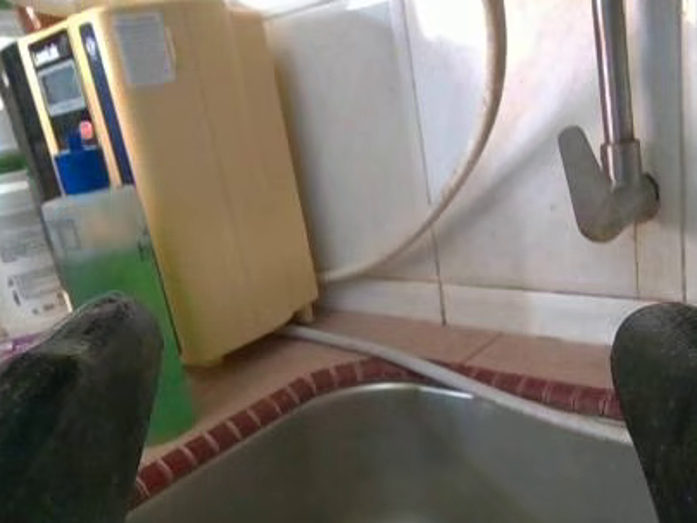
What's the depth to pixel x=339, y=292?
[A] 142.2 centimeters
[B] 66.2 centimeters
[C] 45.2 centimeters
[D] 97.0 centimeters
[B] 66.2 centimeters
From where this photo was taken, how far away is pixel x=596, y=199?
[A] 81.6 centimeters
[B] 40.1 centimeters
[B] 40.1 centimeters
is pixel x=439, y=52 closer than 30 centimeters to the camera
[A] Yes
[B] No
[B] No
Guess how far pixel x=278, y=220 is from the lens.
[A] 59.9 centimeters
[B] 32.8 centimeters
[A] 59.9 centimeters
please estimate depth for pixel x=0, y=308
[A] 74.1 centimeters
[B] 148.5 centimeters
[A] 74.1 centimeters
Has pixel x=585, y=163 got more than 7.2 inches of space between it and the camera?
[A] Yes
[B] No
[A] Yes
